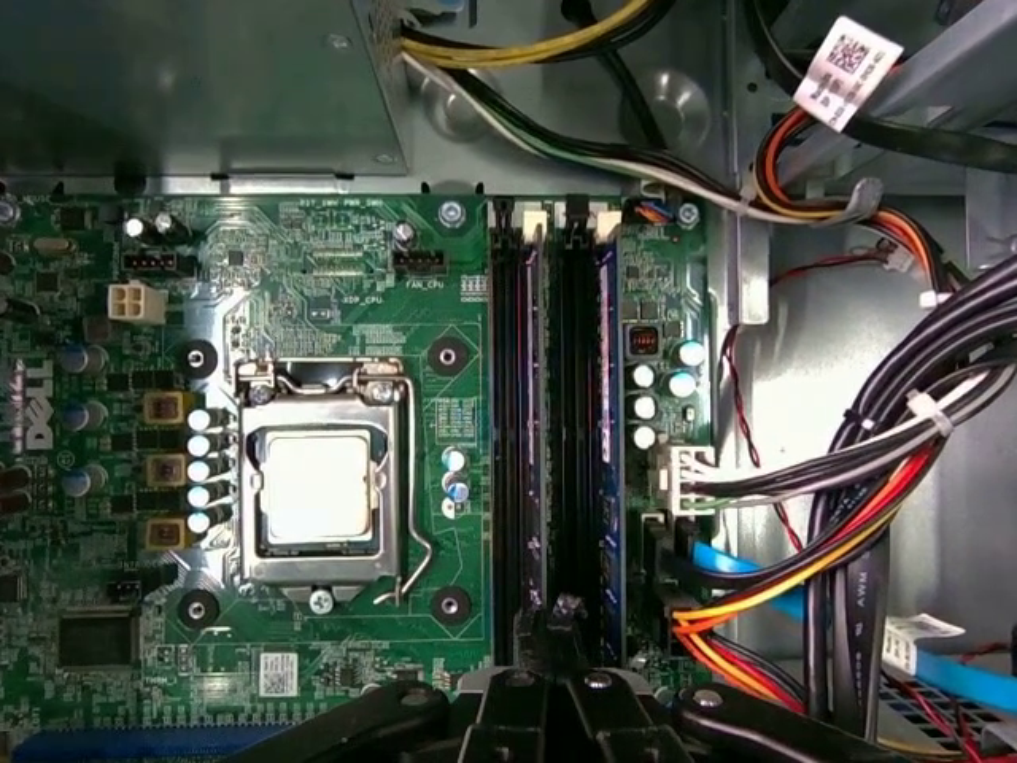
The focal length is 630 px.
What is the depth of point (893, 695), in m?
0.155
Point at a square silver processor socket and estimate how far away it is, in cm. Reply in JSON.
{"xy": [320, 499], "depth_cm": 18.4}
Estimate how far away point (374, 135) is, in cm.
17.1
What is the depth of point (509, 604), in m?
0.189
